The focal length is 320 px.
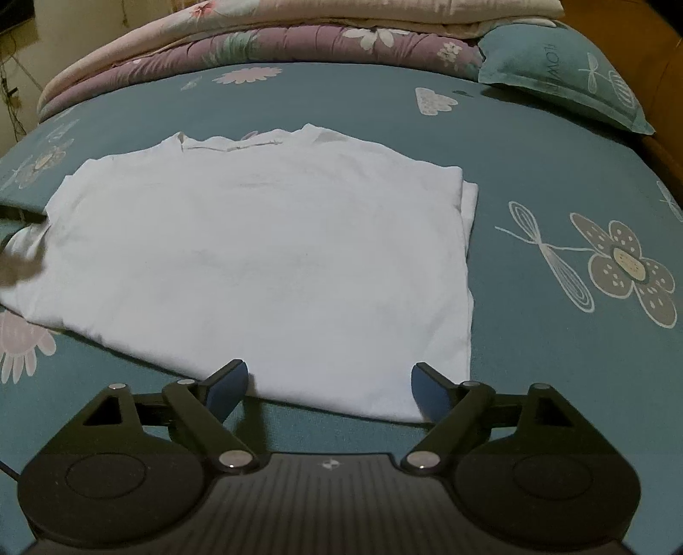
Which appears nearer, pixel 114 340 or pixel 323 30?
pixel 114 340

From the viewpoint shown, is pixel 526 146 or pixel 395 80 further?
pixel 395 80

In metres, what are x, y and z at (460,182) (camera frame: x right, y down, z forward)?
(0.126, -0.104, 0.274)

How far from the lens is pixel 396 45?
569mm

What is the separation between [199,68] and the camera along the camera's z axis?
683mm

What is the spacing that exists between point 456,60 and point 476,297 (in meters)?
0.676

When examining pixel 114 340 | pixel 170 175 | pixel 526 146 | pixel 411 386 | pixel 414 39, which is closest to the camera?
pixel 411 386

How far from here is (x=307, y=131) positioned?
1.105 ft

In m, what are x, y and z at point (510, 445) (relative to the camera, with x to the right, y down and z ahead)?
(0.040, 0.034, 0.055)

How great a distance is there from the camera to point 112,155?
1.176ft

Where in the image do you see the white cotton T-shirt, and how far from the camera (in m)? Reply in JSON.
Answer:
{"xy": [265, 255], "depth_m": 0.223}

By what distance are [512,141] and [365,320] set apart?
0.363 m

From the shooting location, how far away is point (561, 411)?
68 millimetres

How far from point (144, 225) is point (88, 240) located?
0.240 feet

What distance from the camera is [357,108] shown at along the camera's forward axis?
0.401m

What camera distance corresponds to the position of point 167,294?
20.7 cm

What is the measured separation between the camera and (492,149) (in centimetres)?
33.2

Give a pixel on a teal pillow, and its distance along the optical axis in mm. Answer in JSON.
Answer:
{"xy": [555, 68], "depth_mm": 401}

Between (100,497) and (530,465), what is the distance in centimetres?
8.0
